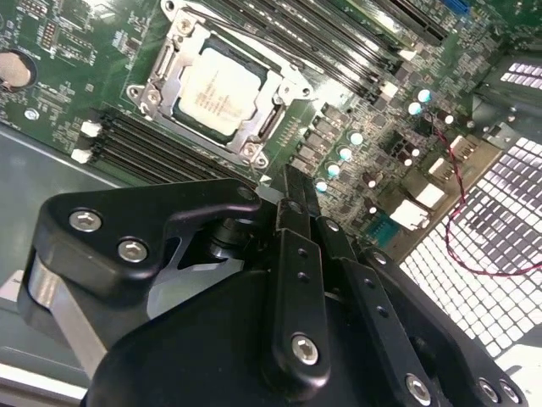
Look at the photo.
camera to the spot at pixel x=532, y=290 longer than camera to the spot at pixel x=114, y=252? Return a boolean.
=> True
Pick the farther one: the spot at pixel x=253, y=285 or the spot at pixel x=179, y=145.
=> The spot at pixel x=179, y=145
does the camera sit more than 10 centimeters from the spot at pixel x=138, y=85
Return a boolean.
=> True
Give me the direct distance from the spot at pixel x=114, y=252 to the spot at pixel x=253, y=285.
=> 3.3 centimeters
